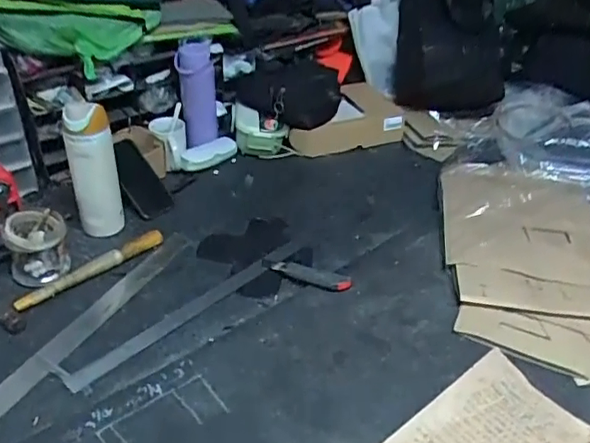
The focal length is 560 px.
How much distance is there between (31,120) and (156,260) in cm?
36.0

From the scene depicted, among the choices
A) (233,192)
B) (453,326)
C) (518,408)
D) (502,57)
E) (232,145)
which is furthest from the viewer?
(502,57)

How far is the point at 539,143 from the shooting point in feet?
4.588

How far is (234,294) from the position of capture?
3.137ft

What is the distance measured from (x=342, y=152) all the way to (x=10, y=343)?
0.849 meters

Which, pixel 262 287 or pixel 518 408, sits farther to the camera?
pixel 262 287

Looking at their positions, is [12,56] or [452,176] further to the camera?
[452,176]

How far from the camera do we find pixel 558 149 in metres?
1.349

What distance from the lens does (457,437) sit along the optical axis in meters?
0.739

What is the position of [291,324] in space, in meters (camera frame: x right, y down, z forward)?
(-0.005, 0.163, 0.888)

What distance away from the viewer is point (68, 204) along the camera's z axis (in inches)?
45.63

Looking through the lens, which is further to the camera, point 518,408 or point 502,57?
point 502,57

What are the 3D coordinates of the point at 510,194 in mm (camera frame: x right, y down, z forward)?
(413, -51, 1083)

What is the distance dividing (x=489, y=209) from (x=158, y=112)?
0.713 meters

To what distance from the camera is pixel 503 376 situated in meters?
0.810

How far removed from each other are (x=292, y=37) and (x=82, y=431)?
102.1cm

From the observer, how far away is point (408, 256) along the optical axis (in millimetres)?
1065

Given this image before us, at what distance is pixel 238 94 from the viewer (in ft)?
4.449

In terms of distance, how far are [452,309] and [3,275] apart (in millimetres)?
752

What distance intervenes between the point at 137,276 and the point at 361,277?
0.393m

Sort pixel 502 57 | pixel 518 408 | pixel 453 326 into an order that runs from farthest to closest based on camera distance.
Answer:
pixel 502 57, pixel 453 326, pixel 518 408

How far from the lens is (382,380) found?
80.9 cm

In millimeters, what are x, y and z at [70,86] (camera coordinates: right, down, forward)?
(-456, -274, 1118)
